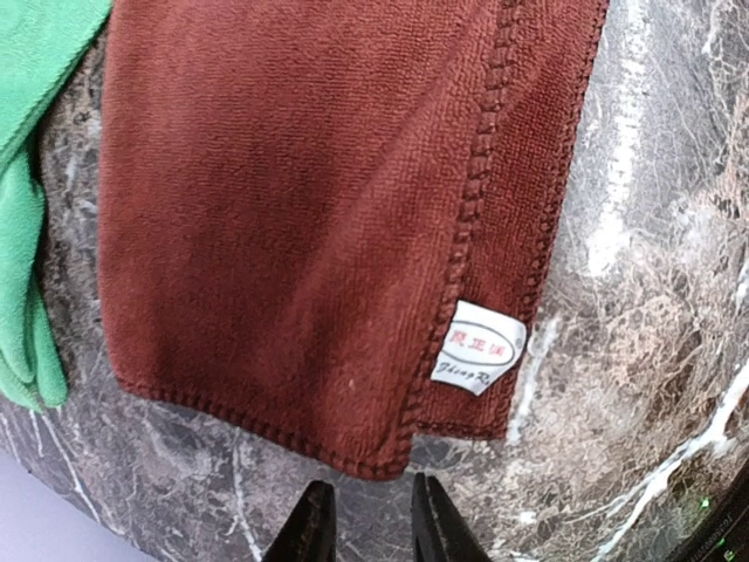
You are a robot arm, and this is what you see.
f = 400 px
Can you tell how far the green towel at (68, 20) is from the camera? Roughly is fine. Don't use digits.
Answer:
Eleven centimetres
Lining up with the green towel — what's the left/right and up/down move for the gripper? Roughly is fine. Don't use digits.
Answer:
Twelve centimetres left, fourteen centimetres up
Say the move that gets the fingers lined up with the white tag. Roughly is fine. Don't use digits.
Answer:
Three centimetres right, three centimetres up
